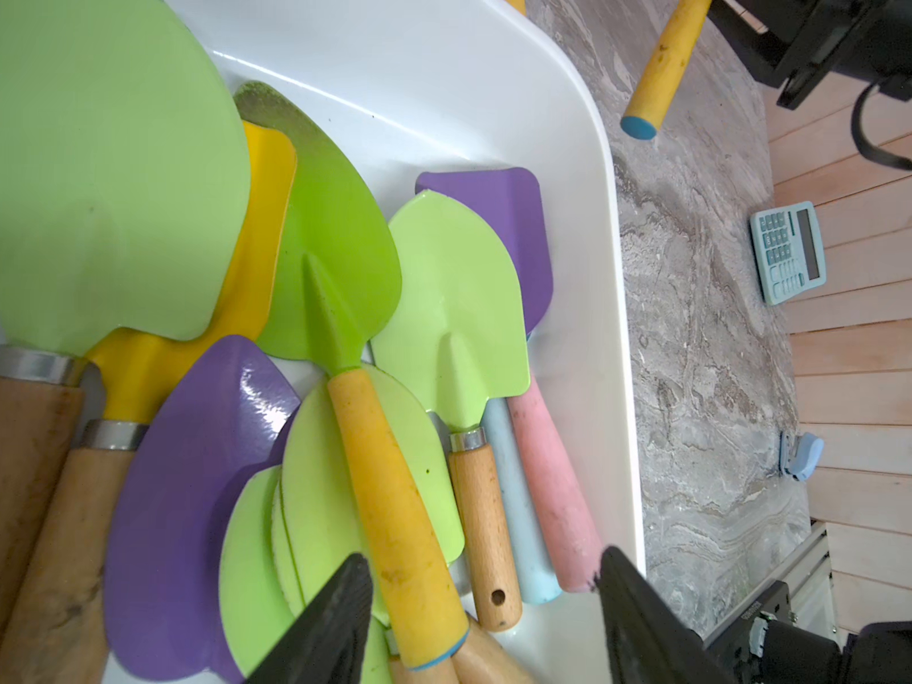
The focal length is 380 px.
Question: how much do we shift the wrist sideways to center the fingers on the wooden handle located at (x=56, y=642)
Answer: left by 4.2 inches

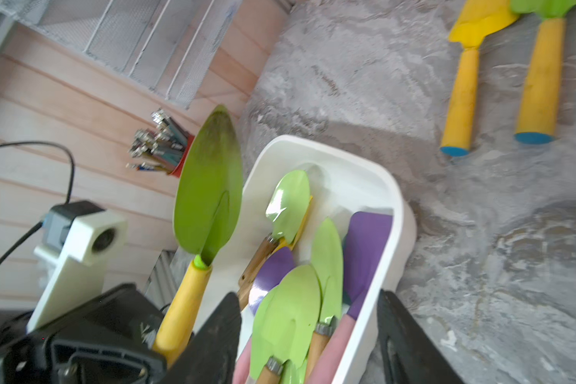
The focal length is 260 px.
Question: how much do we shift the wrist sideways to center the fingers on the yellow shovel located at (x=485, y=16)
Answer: right by 6.9 inches

